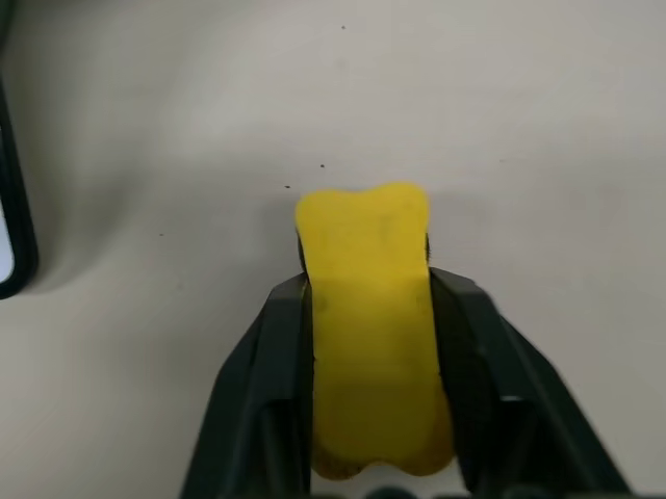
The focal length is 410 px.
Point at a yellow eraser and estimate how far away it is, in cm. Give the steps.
Pixel: (380, 404)
Opposite edges: (364, 191), (383, 463)
Size in the image = sqrt((383 - 364)^2 + (463 - 191)^2) = 273 px
True size: about 6.0 cm
Distance = focal length * true size / size in the image = 410 * 6.0 / 273 = 9.0 cm
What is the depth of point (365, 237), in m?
0.095
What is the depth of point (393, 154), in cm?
13.9
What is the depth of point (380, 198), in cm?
10.0
